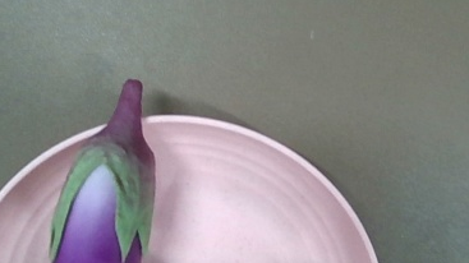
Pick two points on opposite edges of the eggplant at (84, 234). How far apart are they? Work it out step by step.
Real span ≈ 3.8 cm
Edges: (50, 229), (147, 244)
Apparent span = √((147 - 50)² + (244 - 229)²) = 98 px
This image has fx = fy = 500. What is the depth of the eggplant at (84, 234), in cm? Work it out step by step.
Distance from the camera = focal length × real span / apparent span = 500 × 3.8 / 98 = 19.4 cm
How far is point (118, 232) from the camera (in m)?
0.19
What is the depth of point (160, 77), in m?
0.24
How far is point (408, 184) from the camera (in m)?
0.26
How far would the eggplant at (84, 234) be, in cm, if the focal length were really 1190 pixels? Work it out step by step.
Distance from the camera = focal length × real span / apparent span = 1190 × 3.8 / 98 = 46.1 cm
